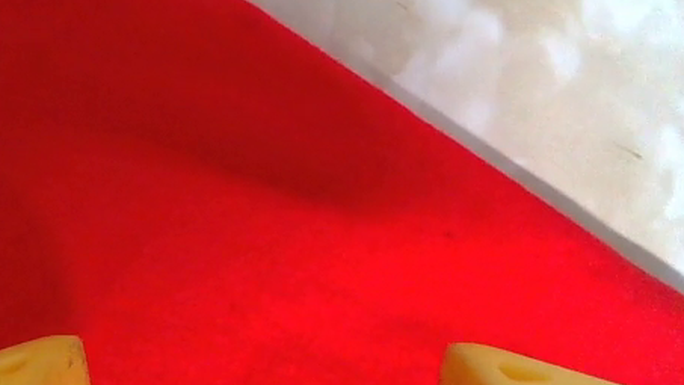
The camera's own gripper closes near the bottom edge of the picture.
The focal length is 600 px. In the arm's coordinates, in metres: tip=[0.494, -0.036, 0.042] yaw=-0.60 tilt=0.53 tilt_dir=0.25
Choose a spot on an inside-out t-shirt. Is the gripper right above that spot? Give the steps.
Inside-out t-shirt: at (135, 237)
Going straight down, the gripper lands at: (224, 324)
Error right in the picture: about -0.017 m
Error up in the picture: about 0.018 m
Picture right, in the arm's axes = (cos(yaw), sin(yaw)) = (cos(-0.60), sin(-0.60)) = (0.825, -0.565)
Picture up, in the arm's axes = (-sin(yaw), cos(yaw)) = (0.565, 0.825)
Move = error right * picture right + error up * picture up = -0.017 * (0.825, -0.565) + 0.018 * (0.565, 0.825) = (-0.004, 0.024) m
New position = tip + move = (0.494, -0.036) + (-0.004, 0.024) = (0.490, -0.012) m
Distance to move = sqrt((-0.004)^2 + 0.024^2) = 0.024 m
Lined up (within 0.02 m)? 0.024 >= 0.02, so no
